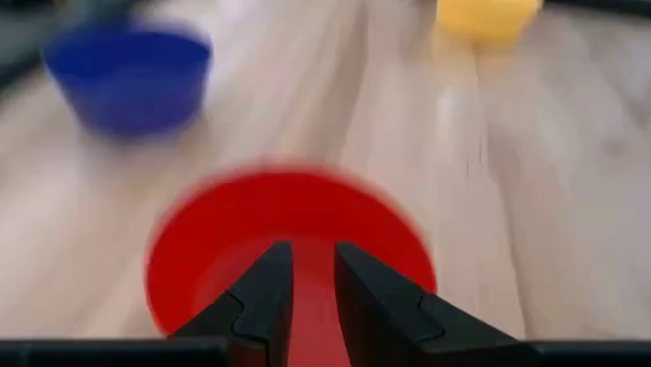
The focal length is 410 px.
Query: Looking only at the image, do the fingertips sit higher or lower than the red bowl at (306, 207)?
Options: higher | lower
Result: lower
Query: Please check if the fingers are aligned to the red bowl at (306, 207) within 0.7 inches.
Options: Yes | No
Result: No
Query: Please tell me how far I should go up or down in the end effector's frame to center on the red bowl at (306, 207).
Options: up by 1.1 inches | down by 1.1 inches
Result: down by 1.1 inches
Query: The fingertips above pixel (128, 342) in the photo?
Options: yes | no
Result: yes
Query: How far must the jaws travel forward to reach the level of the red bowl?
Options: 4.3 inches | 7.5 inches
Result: 4.3 inches
